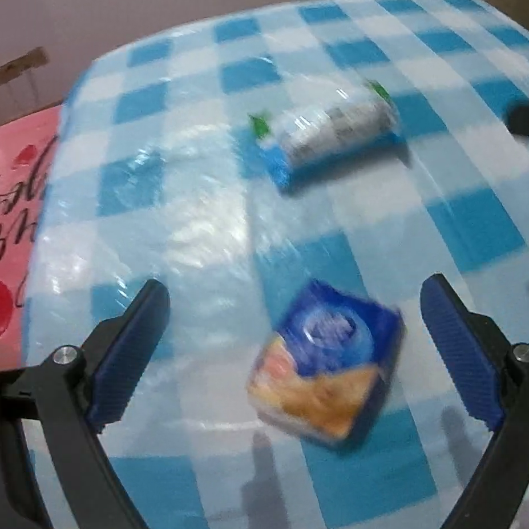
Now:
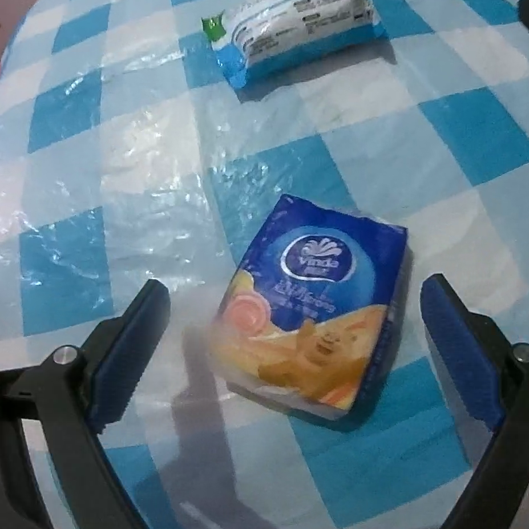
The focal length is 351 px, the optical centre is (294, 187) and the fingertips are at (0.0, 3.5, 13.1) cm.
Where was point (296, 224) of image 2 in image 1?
[319, 303]
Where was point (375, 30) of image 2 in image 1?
[395, 137]
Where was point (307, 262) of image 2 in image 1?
[324, 332]
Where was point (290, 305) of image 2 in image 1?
[309, 361]
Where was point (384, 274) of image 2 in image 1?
[380, 345]
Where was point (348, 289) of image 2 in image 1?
[352, 354]
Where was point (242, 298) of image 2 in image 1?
[275, 353]
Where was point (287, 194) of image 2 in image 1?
[314, 279]
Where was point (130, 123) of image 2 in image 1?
[188, 205]
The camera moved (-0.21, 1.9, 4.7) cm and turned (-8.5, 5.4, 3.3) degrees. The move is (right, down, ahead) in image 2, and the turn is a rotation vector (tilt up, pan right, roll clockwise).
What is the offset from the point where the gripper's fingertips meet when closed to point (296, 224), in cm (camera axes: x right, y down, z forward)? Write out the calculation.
Same point in image 1: (319, 303)
Lens distortion: too large to triangulate
Estimated depth ≈ 13.4 cm
Right of the camera = (x - centre x) × depth / focal length = (296 - 294) × 13.4 / 351 = 0.1 cm
Down from the camera = (y - centre y) × depth / focal length = (224 - 187) × 13.4 / 351 = 1.4 cm
Offset = (right, down, depth) - fingertips = (0.1, 1.4, 13.4) - (0.0, 3.5, 13.1) = (0.1, -2.1, 0.3) cm
Between the fingers? no
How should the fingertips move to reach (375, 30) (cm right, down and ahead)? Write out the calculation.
Same point in image 1: (395, 137)
Lens distortion: too large to triangulate
Estimated depth ≈ 18.9 cm
Right of the camera ≈ 4.8 cm
Down from the camera ≈ -9.3 cm
Offset = (right, down, depth) - fingertips = (4.8, -9.3, 18.9) - (0.0, 3.5, 13.1) = (4.8, -12.8, 5.8) cm
Between the fingers? no
